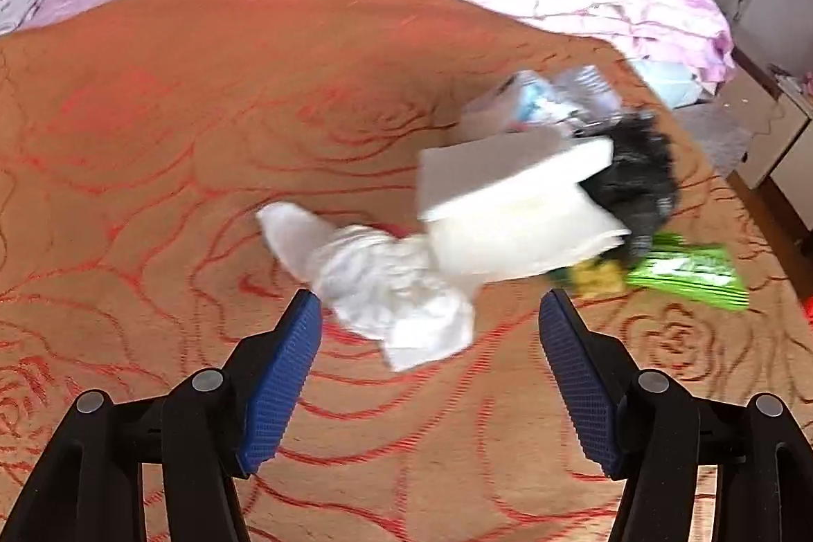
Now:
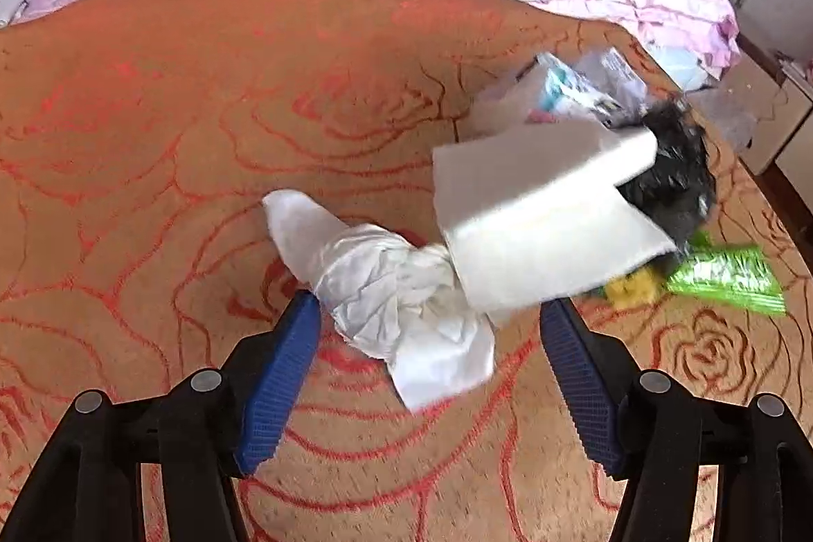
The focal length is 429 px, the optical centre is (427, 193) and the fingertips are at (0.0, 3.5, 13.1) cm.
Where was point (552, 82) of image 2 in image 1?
[529, 96]
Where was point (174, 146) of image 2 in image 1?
[189, 147]
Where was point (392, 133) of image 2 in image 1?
[388, 140]
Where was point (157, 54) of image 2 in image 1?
[168, 63]
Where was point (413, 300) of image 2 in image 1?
[400, 285]
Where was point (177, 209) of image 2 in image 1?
[195, 202]
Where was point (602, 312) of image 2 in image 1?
[575, 301]
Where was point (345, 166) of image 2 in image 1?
[346, 168]
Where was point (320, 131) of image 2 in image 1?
[323, 137]
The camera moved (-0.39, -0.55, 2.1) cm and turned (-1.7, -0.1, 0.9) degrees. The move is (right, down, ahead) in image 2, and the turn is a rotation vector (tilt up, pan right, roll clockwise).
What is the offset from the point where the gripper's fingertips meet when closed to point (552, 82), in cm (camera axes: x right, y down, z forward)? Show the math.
In image 1: (529, 96)
Lens distortion: too large to triangulate
Depth by eye ≈ 14.6 cm
Right of the camera ≈ 4.5 cm
Down from the camera ≈ -4.0 cm
Offset = (right, down, depth) - fingertips = (4.5, -4.0, 14.6) - (0.0, 3.5, 13.1) = (4.5, -7.5, 1.5) cm
Between the fingers? no
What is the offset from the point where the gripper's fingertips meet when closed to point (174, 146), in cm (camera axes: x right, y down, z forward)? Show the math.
In image 1: (189, 147)
Lens distortion: too large to triangulate
Depth by eye ≈ 15.6 cm
Right of the camera ≈ -10.6 cm
Down from the camera ≈ -2.0 cm
Offset = (right, down, depth) - fingertips = (-10.6, -2.0, 15.6) - (0.0, 3.5, 13.1) = (-10.6, -5.5, 2.5) cm
Between the fingers? no
